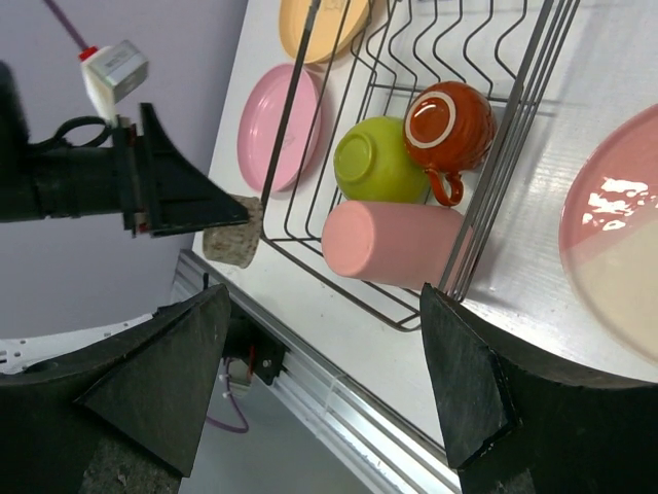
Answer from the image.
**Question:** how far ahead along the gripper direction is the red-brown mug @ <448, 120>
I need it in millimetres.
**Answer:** 218 mm

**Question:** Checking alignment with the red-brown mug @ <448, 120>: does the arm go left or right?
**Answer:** right

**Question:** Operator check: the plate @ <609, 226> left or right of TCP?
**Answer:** right

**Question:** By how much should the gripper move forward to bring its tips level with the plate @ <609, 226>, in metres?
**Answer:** 0.138 m

